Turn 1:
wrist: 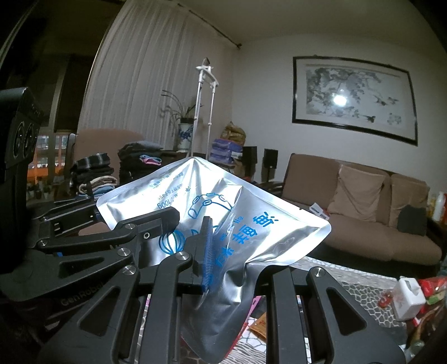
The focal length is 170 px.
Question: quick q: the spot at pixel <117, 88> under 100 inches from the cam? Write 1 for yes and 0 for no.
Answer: 1

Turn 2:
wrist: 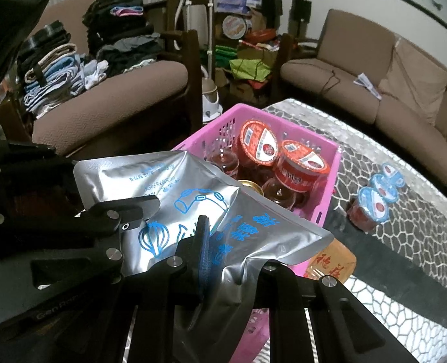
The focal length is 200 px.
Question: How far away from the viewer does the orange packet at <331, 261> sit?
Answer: 8 inches

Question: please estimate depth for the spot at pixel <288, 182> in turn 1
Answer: 70 inches

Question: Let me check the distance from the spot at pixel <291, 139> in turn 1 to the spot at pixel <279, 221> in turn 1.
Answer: 82 inches

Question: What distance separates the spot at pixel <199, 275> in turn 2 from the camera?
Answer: 3 inches

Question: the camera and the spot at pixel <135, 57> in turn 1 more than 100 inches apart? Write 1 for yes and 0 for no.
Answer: 0

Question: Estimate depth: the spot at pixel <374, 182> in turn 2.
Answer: 12 inches

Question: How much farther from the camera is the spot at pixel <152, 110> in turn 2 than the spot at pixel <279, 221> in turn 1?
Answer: 25 inches

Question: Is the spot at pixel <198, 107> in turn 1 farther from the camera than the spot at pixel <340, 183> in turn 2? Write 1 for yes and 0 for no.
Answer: 1

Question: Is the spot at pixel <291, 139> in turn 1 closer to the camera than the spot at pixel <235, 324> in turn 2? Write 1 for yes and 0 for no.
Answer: 0

